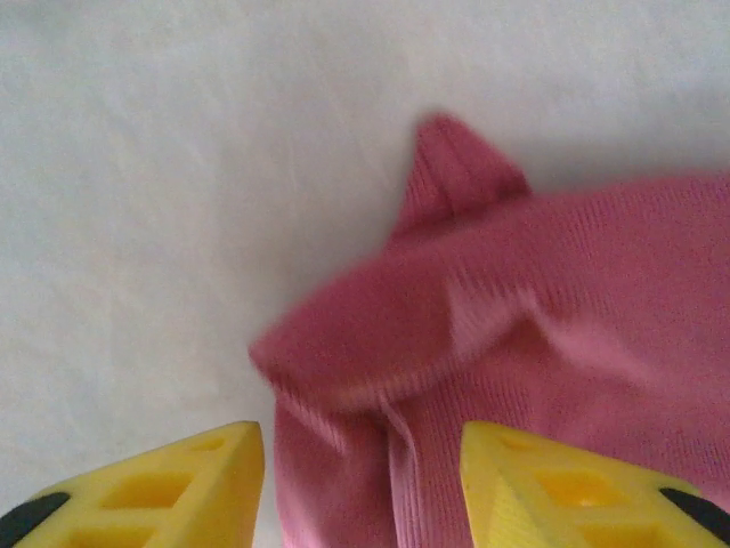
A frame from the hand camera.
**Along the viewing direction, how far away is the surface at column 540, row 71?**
roughly 105 mm

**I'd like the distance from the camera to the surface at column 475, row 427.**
roughly 86 mm

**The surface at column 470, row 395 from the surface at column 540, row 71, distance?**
roughly 81 mm

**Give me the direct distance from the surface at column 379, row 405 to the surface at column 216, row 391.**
roughly 54 mm

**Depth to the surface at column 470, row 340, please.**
roughly 109 mm

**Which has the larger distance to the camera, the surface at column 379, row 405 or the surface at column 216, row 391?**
the surface at column 216, row 391

